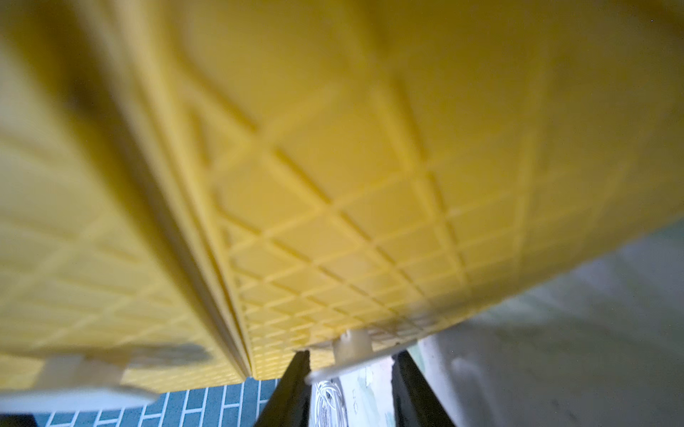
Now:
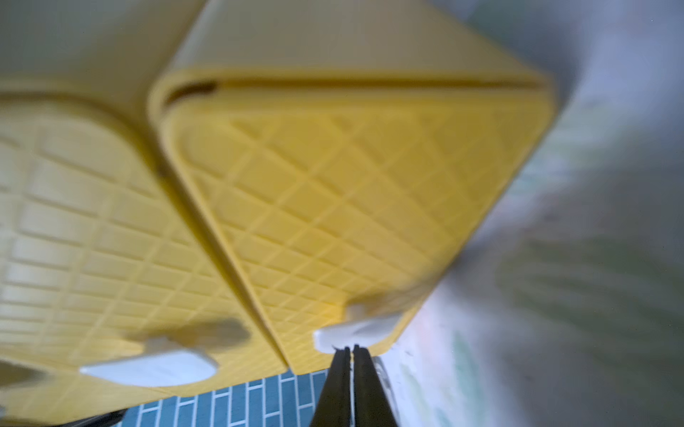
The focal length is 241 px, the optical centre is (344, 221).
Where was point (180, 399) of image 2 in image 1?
[102, 415]
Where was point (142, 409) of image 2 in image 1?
[52, 422]
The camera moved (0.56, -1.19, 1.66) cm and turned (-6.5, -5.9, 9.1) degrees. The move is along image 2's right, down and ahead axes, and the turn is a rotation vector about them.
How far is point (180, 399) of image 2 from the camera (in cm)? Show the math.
Match in image 1: (102, 415)
Lens distortion: small, but non-square pixels can throw off triangulation
Depth ~ 59.3 cm
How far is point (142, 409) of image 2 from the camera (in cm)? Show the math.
Match in image 1: (52, 422)
Lens distortion: small, but non-square pixels can throw off triangulation
Depth ~ 57.8 cm
